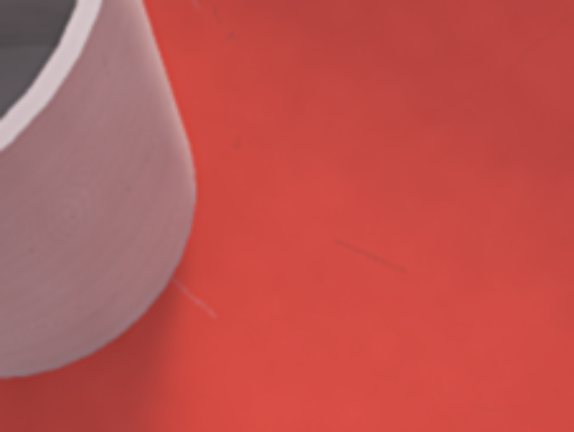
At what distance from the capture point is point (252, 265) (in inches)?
7.81

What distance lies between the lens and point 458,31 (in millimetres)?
216

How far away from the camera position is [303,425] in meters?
0.187

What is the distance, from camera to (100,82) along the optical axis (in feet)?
0.405
